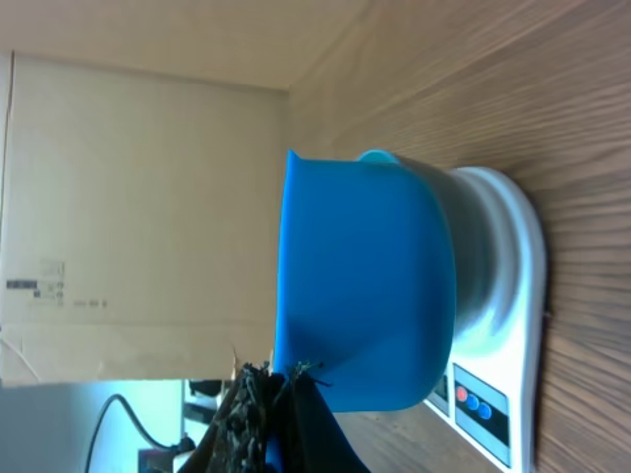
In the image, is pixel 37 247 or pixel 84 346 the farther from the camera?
pixel 84 346

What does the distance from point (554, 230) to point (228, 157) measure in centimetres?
84.6

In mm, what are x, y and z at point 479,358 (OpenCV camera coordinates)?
(122, 91, 327)

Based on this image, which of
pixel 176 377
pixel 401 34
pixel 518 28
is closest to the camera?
pixel 518 28

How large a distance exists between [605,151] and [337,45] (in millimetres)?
555

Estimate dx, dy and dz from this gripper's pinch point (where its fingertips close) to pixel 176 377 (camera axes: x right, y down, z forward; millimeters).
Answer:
(-363, 342, 1017)

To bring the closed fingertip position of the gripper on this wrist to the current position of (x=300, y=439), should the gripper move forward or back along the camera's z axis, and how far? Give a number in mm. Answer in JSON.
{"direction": "back", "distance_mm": 32}

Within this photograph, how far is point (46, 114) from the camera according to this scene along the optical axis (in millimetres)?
852

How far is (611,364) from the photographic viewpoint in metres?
0.254

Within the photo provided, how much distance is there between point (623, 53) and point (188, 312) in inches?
39.39

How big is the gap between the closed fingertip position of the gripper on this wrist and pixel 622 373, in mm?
238

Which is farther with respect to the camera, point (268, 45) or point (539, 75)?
point (268, 45)

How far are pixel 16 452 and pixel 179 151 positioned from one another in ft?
11.751

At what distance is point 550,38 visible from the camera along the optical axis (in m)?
0.303

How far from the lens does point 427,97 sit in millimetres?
451

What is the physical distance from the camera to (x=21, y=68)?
32.27 inches

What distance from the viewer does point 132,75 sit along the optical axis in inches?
35.59

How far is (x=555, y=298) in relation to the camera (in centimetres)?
29.2

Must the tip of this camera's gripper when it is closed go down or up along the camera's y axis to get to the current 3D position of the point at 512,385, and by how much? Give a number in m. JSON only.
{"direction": "down", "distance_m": 0.067}

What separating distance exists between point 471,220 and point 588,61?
4.70 inches

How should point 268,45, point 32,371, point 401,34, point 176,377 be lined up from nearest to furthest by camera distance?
1. point 401,34
2. point 268,45
3. point 32,371
4. point 176,377

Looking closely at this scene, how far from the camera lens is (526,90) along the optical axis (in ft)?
1.056

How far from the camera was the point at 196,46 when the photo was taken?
786 mm

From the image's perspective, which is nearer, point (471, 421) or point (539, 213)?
point (539, 213)

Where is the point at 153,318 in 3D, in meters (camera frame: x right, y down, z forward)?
(-0.405, 0.205, 1.036)

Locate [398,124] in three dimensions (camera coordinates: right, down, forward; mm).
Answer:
(97, -132, 509)

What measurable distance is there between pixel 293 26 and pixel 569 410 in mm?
649
